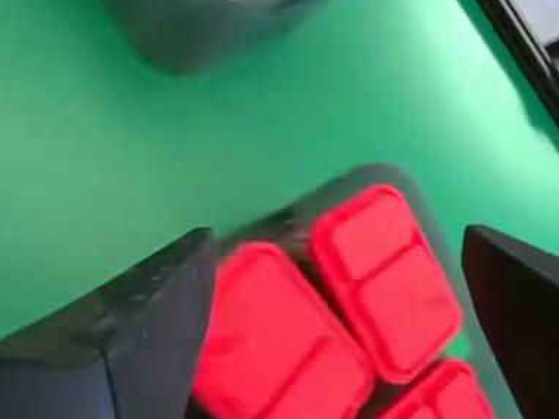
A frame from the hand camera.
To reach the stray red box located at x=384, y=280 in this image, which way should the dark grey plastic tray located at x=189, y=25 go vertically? Down
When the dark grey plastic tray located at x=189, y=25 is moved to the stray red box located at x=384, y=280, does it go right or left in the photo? Right
